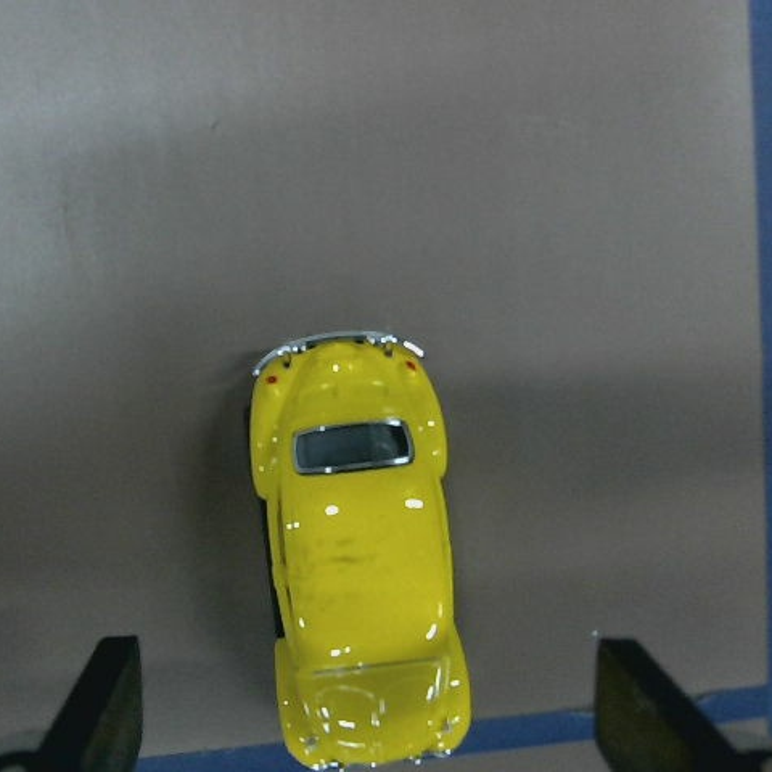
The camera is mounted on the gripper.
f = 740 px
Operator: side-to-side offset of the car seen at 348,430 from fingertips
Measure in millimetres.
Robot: 3 mm to the left.
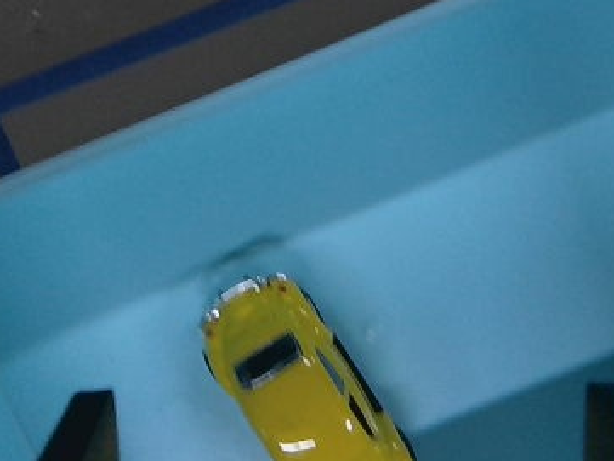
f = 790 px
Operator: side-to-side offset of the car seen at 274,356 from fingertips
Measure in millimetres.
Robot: 17 mm to the left.
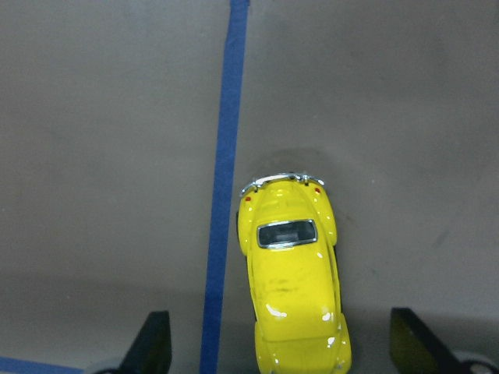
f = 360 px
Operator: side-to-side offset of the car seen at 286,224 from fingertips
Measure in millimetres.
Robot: 4 mm to the right.
